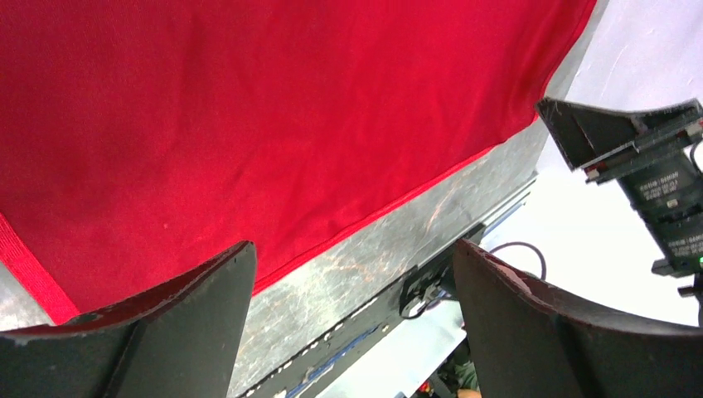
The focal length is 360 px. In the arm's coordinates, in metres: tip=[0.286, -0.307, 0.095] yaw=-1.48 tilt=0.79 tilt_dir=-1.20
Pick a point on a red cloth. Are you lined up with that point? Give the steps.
Red cloth: at (215, 123)
Spot straight below the gripper: (247, 166)
Error right in the image: about -0.011 m
Error up in the image: about 0.029 m
Image right, in the arm's axes = (cos(yaw), sin(yaw)) = (cos(-1.48), sin(-1.48)) = (0.091, -0.996)
Image up, in the arm's axes = (-sin(yaw), cos(yaw)) = (0.996, 0.091)
Move = error right * image right + error up * image up = -0.011 * (0.091, -0.996) + 0.029 * (0.996, 0.091) = (0.028, 0.014) m
Goal = tip + move = (0.286, -0.307) + (0.028, 0.014) = (0.314, -0.293) m
Distance to move = sqrt(0.028^2 + 0.014^2) = 0.031 m
Lined up (within 0.02 m)? 0.031 >= 0.02, so no
